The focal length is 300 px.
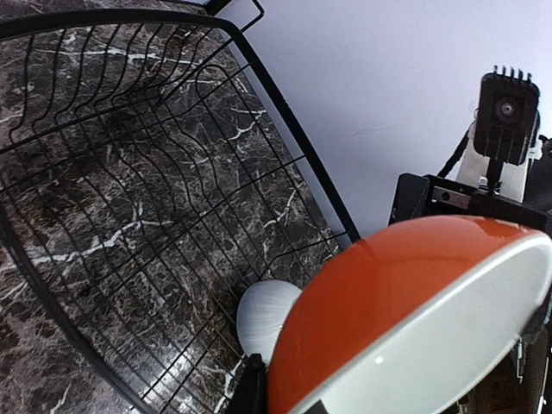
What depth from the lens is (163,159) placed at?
0.366 meters

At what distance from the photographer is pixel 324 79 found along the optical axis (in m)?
0.595

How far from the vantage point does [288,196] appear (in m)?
0.570

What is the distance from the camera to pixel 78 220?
0.255m

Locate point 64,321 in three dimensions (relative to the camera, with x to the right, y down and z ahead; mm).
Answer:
(-92, 51, 104)

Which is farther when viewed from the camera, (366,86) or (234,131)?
(366,86)

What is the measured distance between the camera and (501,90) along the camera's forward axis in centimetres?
11.7

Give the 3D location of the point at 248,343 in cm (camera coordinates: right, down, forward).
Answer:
(-2.3, 16.0, 32.3)

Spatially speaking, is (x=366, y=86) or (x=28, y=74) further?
(x=366, y=86)

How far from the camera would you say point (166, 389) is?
0.863 ft

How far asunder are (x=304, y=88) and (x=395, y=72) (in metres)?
0.205

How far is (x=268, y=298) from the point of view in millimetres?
344

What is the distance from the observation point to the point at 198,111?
44.7cm

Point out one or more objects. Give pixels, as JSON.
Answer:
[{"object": "bowl", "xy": [406, 301]}]

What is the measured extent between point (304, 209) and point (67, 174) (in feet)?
1.465

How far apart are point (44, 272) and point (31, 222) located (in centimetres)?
4.8

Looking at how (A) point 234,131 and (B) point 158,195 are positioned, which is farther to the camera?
(A) point 234,131

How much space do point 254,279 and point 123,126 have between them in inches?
10.93
